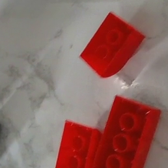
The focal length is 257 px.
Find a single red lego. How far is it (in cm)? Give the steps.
Pixel: (110, 45)
Endpoints: (95, 72), (128, 24)
Apparent size = sqrt((128 - 95)^2 + (72 - 24)^2) = 58 px
Real size ≈ 4.7 cm
Distance from the camera = focal length * real size / apparent size = 257 * 4.7 / 58 = 20.8 cm
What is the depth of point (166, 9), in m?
0.211
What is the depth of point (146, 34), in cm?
21.7
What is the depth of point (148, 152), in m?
0.190
